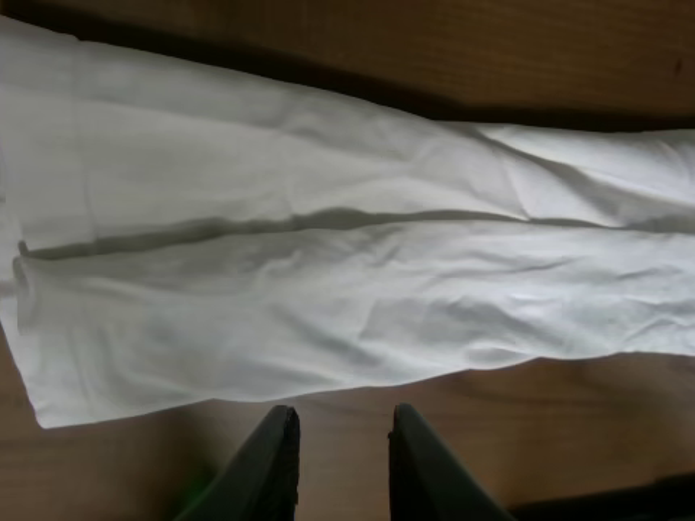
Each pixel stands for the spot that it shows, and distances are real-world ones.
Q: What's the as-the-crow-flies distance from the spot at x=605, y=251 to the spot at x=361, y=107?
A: 5.8 in
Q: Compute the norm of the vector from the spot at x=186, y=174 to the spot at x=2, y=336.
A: 4.6 in
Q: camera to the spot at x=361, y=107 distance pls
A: 6.9 in
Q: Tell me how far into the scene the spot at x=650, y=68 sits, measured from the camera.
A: 8.6 in
